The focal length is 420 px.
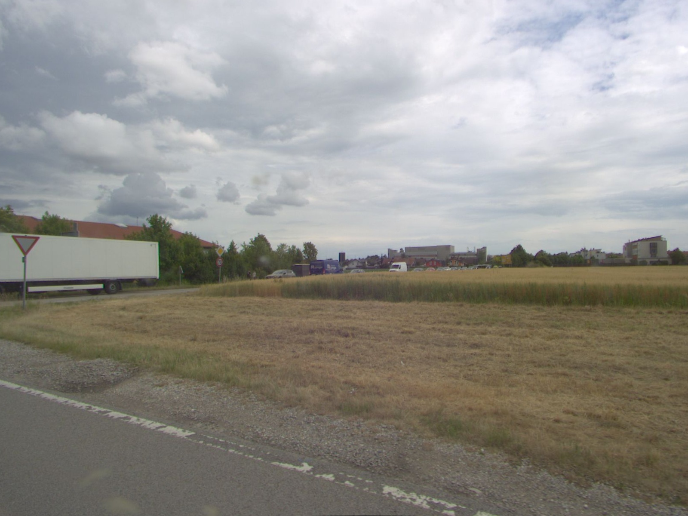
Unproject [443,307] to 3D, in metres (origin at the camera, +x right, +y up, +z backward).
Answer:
(3.86, -1.84, -16.14)

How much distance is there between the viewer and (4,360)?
7.69 metres

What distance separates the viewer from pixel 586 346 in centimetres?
854

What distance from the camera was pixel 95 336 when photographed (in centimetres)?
1011

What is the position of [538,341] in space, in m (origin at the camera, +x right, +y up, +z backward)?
(4.29, -1.76, -9.07)

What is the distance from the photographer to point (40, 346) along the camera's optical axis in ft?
28.9

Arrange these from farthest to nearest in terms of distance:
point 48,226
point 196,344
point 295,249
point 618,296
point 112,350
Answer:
1. point 295,249
2. point 48,226
3. point 618,296
4. point 196,344
5. point 112,350

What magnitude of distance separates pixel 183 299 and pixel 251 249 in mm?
44576

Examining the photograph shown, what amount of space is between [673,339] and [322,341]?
7676 millimetres

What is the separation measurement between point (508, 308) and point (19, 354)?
47.9 feet

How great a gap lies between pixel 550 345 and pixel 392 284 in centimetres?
1235

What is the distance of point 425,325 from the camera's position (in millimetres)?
12165

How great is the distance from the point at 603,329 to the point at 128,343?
11508mm

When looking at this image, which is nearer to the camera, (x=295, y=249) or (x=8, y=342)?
(x=8, y=342)

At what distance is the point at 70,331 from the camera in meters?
10.9

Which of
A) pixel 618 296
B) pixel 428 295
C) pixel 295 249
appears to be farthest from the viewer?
pixel 295 249

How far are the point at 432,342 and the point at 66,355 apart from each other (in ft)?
23.7

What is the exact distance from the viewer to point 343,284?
22.1 m

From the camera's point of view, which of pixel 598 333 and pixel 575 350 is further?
pixel 598 333

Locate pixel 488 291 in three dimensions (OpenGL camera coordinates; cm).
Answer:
(644, -142, -1845)

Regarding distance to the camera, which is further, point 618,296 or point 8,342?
point 618,296

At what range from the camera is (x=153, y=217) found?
166 feet

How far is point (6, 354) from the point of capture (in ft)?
27.0
